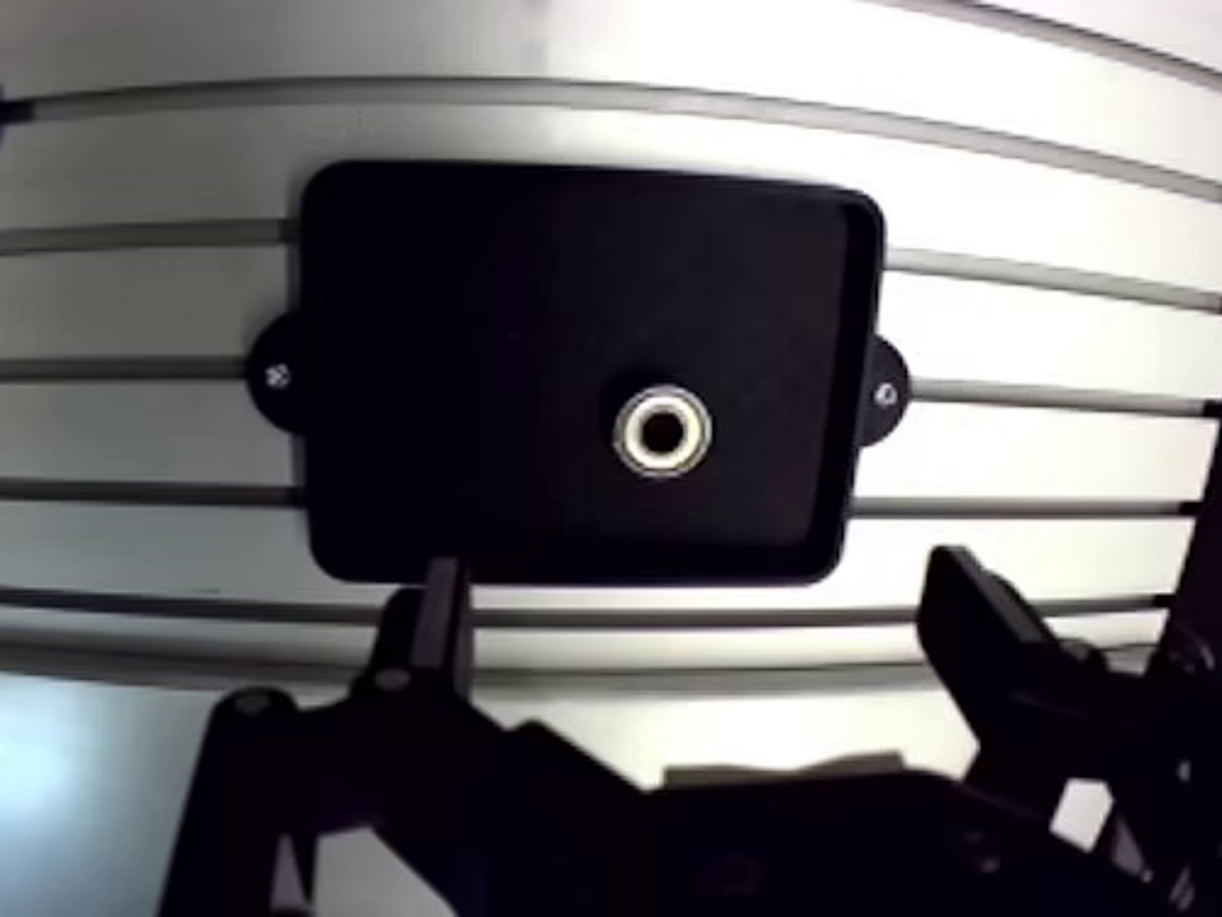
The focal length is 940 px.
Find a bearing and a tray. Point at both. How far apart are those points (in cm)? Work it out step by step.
Bearing: at (662, 432), depth ≈ 33.5 cm
Tray: at (457, 293), depth ≈ 31.8 cm
Offset across the image ≈ 8.6 cm
Depth offset = 33.5 - 31.8 = 1.7 cm
Total distance = √(offset across the image² + depth offset²) = √(8.6² + 1.7²) = 8.8 cm
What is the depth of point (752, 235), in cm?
31.7
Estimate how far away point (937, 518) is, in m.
0.366
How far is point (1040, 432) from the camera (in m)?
0.354
